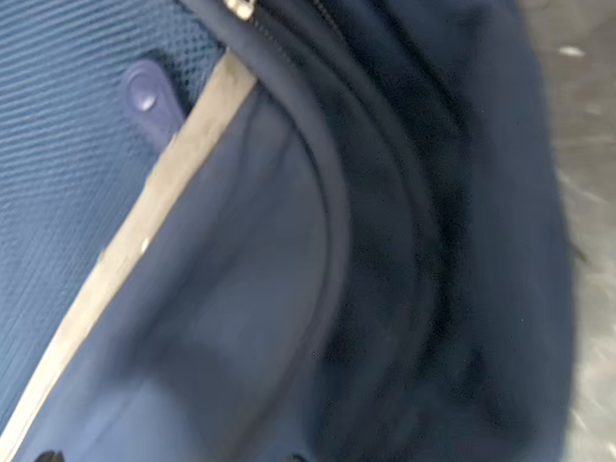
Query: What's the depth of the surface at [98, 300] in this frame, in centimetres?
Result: 9.6 centimetres
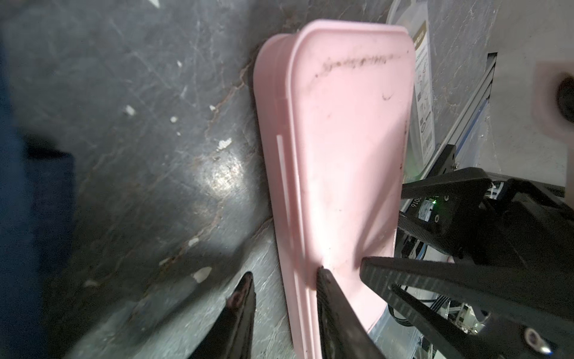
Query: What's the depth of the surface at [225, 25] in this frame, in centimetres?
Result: 7.2 centimetres
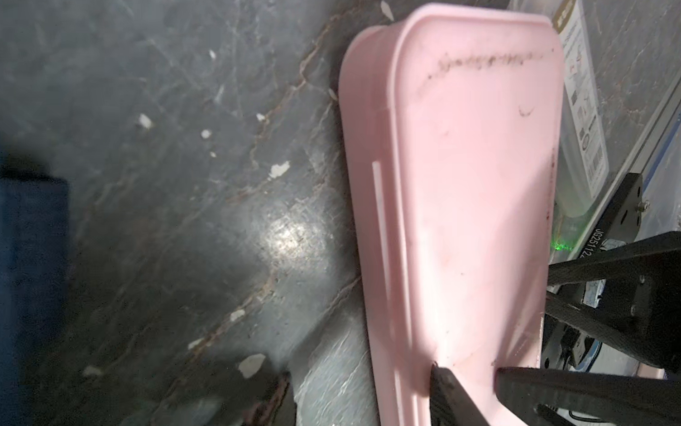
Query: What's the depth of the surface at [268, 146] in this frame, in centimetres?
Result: 8.4 centimetres
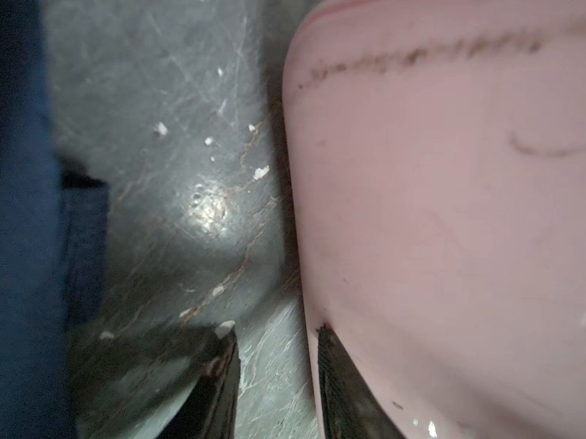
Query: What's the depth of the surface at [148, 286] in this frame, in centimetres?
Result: 6.8 centimetres
